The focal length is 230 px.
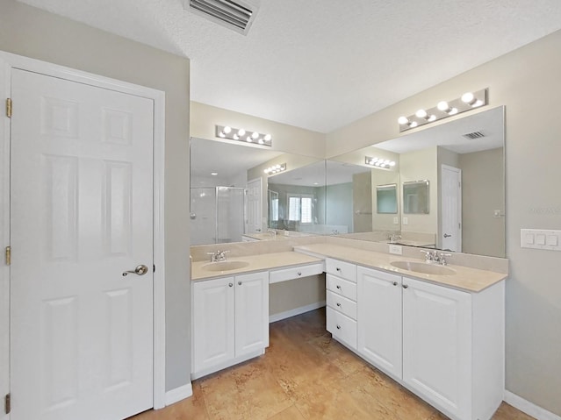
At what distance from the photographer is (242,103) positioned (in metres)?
2.39

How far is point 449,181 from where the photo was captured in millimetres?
2008

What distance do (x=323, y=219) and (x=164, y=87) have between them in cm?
236

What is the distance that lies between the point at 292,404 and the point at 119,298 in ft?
4.48

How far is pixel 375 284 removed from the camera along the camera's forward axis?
189 centimetres

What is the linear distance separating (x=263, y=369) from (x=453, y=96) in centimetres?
280

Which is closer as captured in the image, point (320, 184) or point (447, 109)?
point (447, 109)

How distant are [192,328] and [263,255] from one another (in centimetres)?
111

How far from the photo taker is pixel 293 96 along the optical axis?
227 centimetres

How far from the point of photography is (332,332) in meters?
2.34

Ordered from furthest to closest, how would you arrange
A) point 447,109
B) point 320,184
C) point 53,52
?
point 320,184
point 447,109
point 53,52

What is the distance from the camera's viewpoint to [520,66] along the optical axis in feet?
5.17

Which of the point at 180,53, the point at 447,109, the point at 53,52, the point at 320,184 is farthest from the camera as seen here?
the point at 320,184

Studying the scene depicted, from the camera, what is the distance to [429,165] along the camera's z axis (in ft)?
7.12

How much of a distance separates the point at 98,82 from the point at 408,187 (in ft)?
8.69

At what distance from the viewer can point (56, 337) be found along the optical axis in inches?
52.1

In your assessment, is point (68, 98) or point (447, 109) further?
point (447, 109)

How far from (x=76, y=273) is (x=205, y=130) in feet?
5.32

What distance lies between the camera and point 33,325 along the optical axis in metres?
1.28

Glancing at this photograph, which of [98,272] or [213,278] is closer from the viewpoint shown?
[98,272]

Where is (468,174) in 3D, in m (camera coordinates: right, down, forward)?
(1.53, -0.28, 1.87)

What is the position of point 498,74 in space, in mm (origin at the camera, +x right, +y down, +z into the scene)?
(1588, -991, 1680)

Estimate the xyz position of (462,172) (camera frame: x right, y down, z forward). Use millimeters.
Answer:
(1514, -314, 1917)
